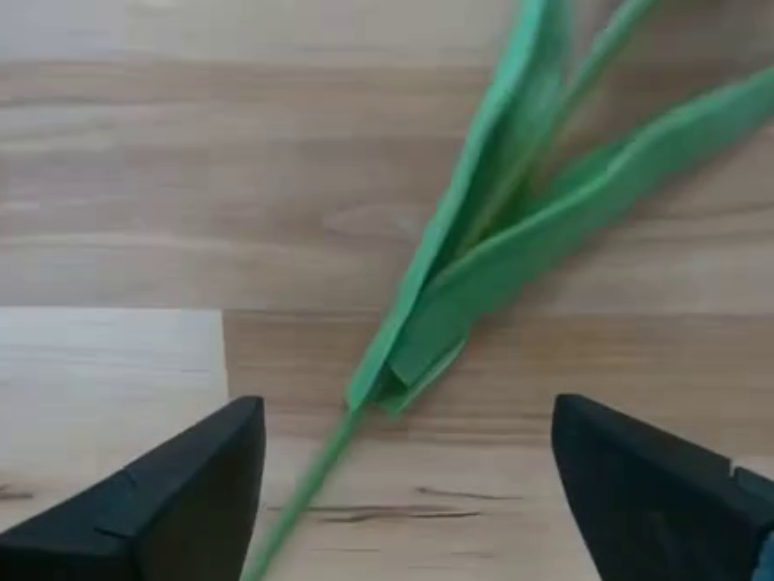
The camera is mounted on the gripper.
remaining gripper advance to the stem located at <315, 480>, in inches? The approach depth from the fingertips to the stem located at <315, 480> is about 1.0 inches.
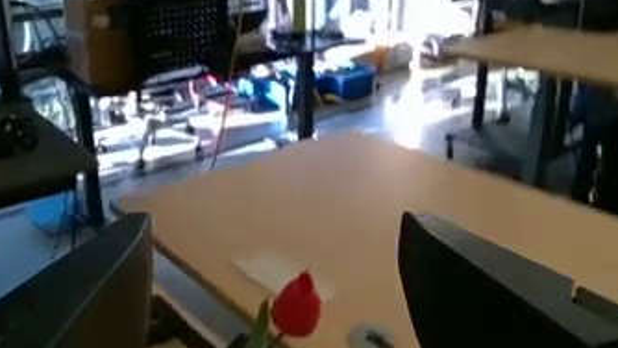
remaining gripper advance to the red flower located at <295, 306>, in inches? The approach depth from the fingertips to the red flower located at <295, 306> is about 11.0 inches.
